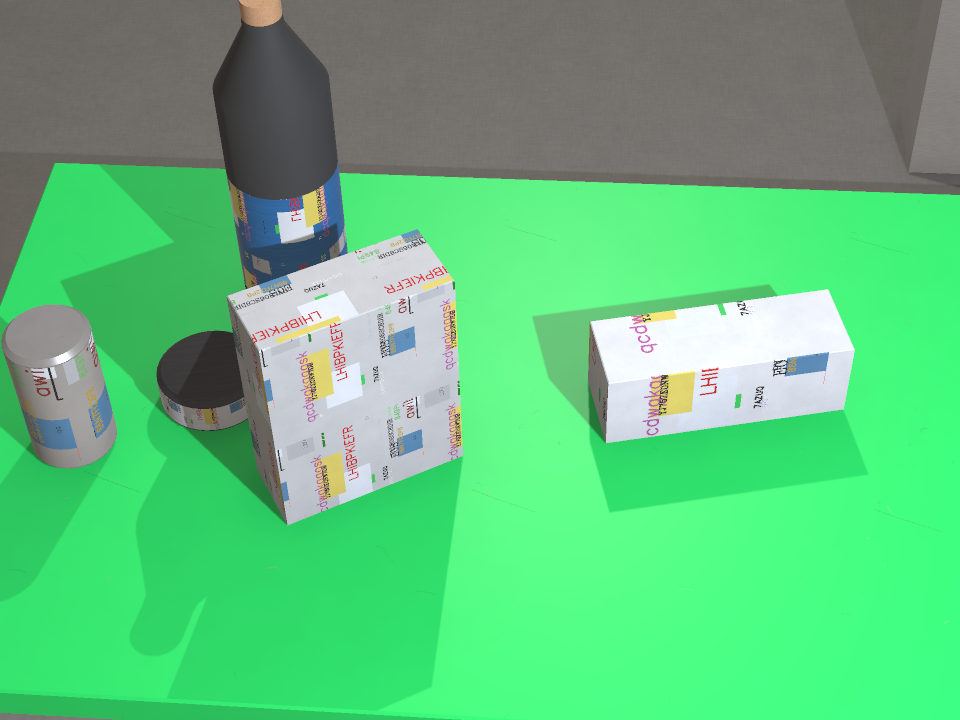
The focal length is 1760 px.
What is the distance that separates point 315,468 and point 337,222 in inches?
8.55

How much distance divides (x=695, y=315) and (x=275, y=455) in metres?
0.348

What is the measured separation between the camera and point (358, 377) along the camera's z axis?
1258 millimetres

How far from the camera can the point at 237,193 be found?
1368 millimetres

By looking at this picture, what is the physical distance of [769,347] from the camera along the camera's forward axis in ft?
4.435

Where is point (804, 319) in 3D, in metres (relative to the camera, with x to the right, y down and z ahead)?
(0.252, -0.032, 1.372)

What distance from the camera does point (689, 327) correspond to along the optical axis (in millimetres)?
1369

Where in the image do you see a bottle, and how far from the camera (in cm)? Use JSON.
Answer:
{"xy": [278, 148], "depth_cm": 131.8}

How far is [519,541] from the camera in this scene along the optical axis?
1.316 m

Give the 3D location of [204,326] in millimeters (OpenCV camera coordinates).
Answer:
(-231, -28, 1480)

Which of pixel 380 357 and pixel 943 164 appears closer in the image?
pixel 380 357

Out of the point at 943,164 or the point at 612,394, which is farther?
the point at 943,164

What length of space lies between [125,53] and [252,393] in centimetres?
163.8

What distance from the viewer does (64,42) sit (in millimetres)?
2803

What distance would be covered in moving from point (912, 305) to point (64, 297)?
0.718 meters

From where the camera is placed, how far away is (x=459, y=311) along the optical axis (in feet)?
4.874

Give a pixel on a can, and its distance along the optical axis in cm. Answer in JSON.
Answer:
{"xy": [202, 382], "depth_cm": 138.8}

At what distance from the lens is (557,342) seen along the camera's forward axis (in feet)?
4.782

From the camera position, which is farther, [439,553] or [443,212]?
[443,212]
